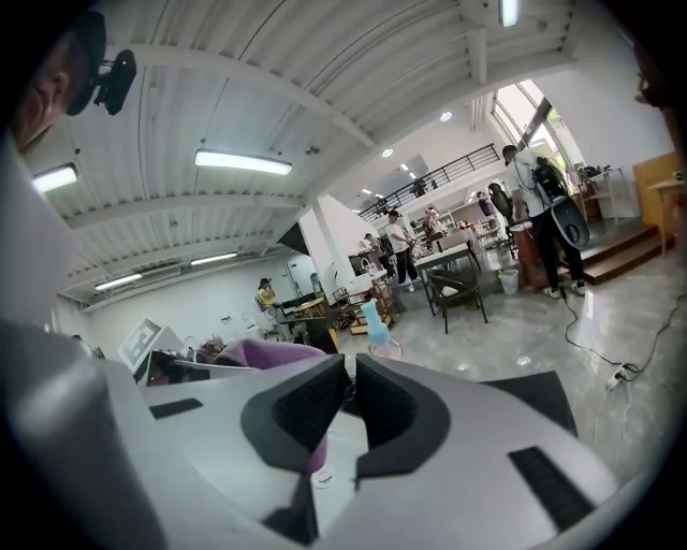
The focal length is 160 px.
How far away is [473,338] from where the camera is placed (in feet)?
4.051

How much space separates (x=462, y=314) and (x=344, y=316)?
2.035 meters

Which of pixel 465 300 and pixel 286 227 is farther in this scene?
pixel 286 227

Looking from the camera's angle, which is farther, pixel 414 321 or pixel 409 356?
pixel 414 321

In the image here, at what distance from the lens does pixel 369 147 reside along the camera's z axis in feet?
7.307

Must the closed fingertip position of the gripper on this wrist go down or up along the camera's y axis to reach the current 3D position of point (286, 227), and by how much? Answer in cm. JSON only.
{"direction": "up", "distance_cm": 131.4}

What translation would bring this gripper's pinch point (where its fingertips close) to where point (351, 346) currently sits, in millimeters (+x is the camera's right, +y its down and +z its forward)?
(66, 950, 2093)

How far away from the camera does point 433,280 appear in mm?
1617

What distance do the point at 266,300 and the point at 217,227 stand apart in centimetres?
202.0

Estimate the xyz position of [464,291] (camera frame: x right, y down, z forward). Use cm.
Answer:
(114.1, 15.2, 138.0)

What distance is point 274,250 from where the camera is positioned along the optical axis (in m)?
5.605

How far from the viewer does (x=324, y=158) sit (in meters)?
2.410

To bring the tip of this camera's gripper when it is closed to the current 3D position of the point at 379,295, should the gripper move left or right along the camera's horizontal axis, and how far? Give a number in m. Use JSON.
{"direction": "right", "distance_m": 0.501}

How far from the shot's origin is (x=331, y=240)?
3.105 metres

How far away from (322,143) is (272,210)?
6.456 feet

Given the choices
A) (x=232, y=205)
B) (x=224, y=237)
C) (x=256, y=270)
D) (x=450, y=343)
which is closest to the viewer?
(x=450, y=343)

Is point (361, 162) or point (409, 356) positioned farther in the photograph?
point (361, 162)

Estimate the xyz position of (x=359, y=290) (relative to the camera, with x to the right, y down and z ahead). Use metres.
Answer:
(0.167, 0.208, 2.298)

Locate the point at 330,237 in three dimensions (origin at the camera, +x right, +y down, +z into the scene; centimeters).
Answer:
(-33.9, -74.8, 311.2)

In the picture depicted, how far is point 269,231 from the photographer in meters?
4.432

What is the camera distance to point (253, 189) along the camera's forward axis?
8.016ft

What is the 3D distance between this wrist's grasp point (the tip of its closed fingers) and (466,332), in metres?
1.838

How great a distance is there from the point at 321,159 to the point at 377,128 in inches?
41.61

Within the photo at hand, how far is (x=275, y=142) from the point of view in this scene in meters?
1.690

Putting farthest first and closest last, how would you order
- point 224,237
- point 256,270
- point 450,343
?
1. point 256,270
2. point 224,237
3. point 450,343

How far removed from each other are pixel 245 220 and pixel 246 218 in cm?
10.2

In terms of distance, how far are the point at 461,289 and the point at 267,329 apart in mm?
5502
